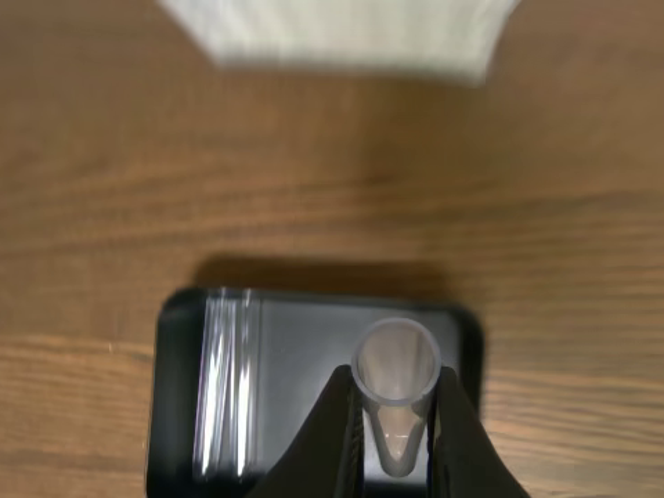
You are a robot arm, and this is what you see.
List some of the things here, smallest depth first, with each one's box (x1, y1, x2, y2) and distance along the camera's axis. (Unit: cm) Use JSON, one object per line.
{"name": "white ridged object", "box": [159, 0, 517, 82], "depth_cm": 26.5}
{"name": "black tray", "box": [145, 288, 484, 498], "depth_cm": 28.5}

